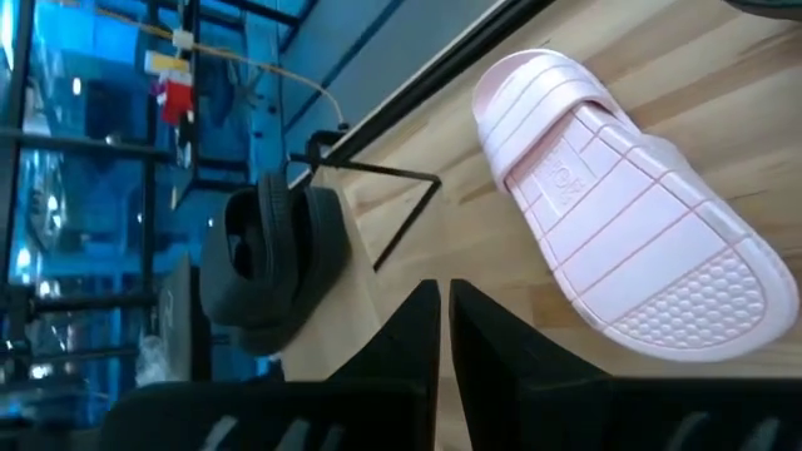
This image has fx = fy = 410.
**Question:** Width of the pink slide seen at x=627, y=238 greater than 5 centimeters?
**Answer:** yes

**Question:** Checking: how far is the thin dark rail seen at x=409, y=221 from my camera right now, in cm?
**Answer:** 51.3 centimeters

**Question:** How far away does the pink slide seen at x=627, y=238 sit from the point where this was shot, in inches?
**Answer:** 9.2 inches

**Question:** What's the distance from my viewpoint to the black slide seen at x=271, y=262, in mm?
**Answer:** 285 millimeters

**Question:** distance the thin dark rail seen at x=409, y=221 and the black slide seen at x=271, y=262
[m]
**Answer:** 0.250 meters

